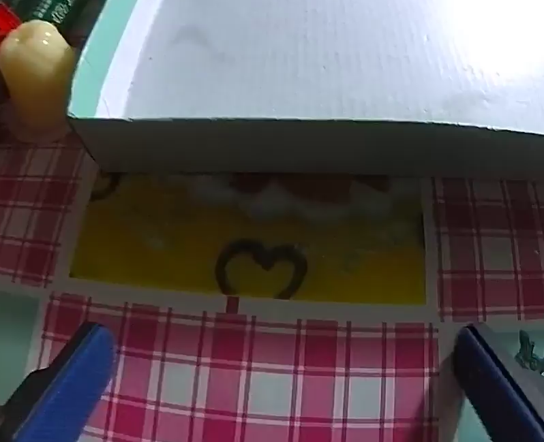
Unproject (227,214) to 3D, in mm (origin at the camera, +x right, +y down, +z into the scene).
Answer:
(-14, -2, 135)

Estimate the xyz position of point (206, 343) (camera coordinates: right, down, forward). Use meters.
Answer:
(-0.019, 0.036, 0.117)

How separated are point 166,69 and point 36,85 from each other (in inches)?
2.13

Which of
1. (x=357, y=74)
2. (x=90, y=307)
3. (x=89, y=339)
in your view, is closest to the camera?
(x=89, y=339)

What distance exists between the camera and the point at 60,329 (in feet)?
0.390

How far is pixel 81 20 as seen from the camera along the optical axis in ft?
0.603

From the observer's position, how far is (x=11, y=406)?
6.8 centimetres

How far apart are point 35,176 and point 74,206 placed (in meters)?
0.026

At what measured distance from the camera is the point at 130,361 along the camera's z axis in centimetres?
11.4

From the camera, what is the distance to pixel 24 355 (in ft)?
0.377

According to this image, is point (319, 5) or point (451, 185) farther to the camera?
point (319, 5)

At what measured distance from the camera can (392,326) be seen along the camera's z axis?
0.117 meters

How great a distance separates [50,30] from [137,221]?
0.275ft

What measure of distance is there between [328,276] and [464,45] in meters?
0.123

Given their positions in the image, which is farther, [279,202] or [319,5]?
[319,5]

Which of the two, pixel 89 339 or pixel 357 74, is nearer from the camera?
pixel 89 339

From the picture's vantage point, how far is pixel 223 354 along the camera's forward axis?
0.115 meters

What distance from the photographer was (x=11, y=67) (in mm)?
129

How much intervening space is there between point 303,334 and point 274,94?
8.8cm

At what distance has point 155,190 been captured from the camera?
0.458 feet

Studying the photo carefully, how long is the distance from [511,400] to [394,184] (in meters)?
0.082

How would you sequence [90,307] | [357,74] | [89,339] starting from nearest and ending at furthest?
[89,339], [90,307], [357,74]

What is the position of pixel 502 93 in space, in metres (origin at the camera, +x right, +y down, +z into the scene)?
(0.096, -0.052, 0.150)
